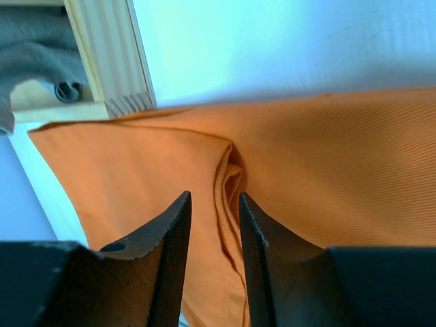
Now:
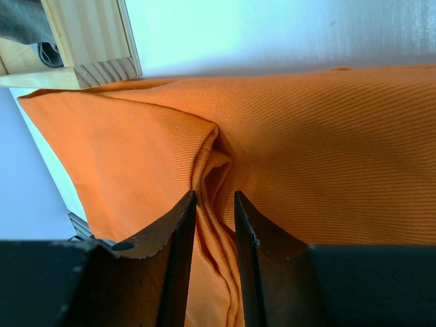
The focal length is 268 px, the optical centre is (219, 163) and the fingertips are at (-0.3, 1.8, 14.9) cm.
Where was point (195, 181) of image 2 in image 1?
[217, 188]
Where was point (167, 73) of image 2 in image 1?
[182, 104]
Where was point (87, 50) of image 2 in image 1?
[115, 86]
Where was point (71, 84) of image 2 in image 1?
[99, 116]
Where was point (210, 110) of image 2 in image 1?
[227, 130]
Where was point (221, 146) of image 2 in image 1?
[234, 159]
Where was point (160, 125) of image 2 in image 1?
[182, 145]
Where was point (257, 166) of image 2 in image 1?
[267, 174]
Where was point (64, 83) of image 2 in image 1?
[91, 115]
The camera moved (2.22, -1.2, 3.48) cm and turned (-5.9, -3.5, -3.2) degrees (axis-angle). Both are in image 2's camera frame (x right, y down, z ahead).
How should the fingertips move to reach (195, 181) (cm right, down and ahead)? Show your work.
Match in image 1: (217, 188)
Lens distortion: small
Corrected for the turn = (217, 188) rotated by (5.9, 3.5, 3.2) degrees = (233, 161)
Shift in x = 233 - 195 = 38 px
Pixels from centre = 233 - 219 = 14 px
Depth = (focal length · move right - pixels from centre · move ahead) / shift = (268 · 2.22 - 14 · 3.48) / 38 = (594.96 - 48.72) / 38 = 546.24 / 38 = 14.4 cm
Right of the camera = (x - centre x) · depth / focal length = (195 - 219) · 14.4 / 268 = -1.3 cm
Down from the camera = (y - centre y) · depth / focal length = (181 - 163) · 14.4 / 268 = 1.0 cm
Offset = (right, down, depth) - fingertips = (-1.3, 1.0, 14.4) - (-0.3, 1.8, 14.9) = (-1.0, -0.8, -0.5) cm
Would closing now pinch that exact spot? yes
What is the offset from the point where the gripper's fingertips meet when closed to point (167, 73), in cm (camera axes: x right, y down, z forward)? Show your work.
Match in image 1: (182, 104)
Lens distortion: small
Corrected for the turn = (182, 104) rotated by (5.9, 3.5, 3.2) degrees = (202, 73)
Shift in x = 202 - 167 = 35 px
Pixels from centre = 202 - 219 = -17 px
Depth = (focal length · move right - pixels from centre · move ahead) / shift = (268 · 2.22 - (-17) · 3.48) / 35 = (594.96 - (-59.16)) / 35 = 654.12 / 35 = 18.7 cm
Right of the camera = (x - centre x) · depth / focal length = (167 - 219) · 18.7 / 268 = -3.6 cm
Down from the camera = (y - centre y) · depth / focal length = (73 - 163) · 18.7 / 268 = -6.3 cm
Offset = (right, down, depth) - fingertips = (-3.6, -6.3, 18.7) - (-0.3, 1.8, 14.9) = (-3.3, -8.1, 3.8) cm
Would closing now pinch that exact spot? no
